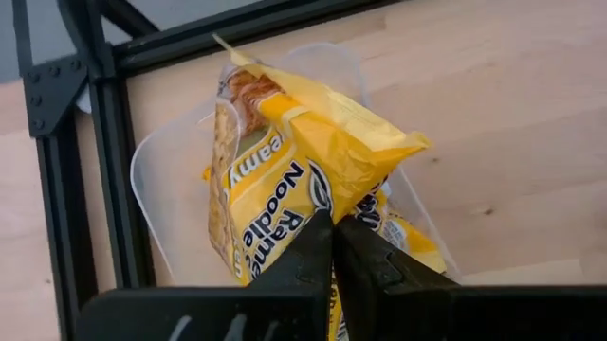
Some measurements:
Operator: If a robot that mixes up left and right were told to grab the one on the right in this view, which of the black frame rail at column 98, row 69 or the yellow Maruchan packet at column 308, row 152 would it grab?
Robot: the black frame rail
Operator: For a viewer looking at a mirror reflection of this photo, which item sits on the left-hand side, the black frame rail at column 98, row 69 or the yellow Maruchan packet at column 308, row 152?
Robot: the yellow Maruchan packet
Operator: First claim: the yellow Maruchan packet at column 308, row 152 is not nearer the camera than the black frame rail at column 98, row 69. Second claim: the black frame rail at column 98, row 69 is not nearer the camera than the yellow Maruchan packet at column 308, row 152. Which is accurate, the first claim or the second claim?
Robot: the second claim
